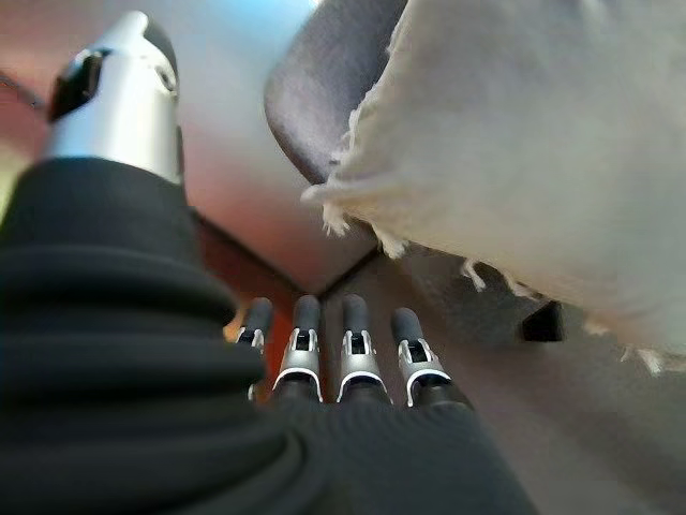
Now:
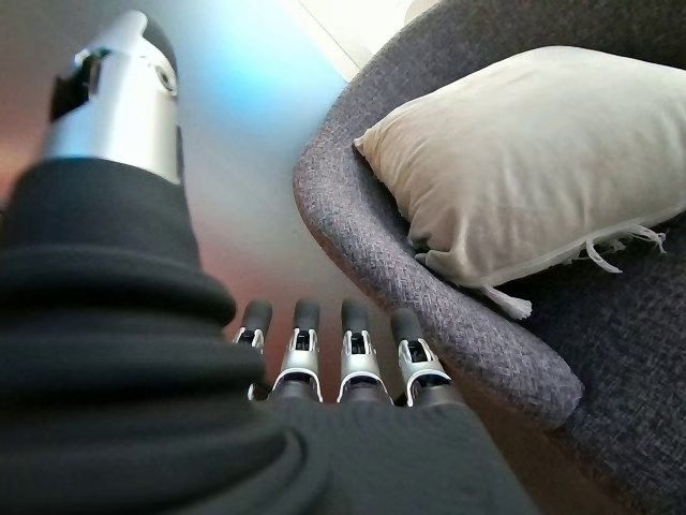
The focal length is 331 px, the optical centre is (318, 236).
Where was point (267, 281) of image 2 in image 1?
[227, 187]
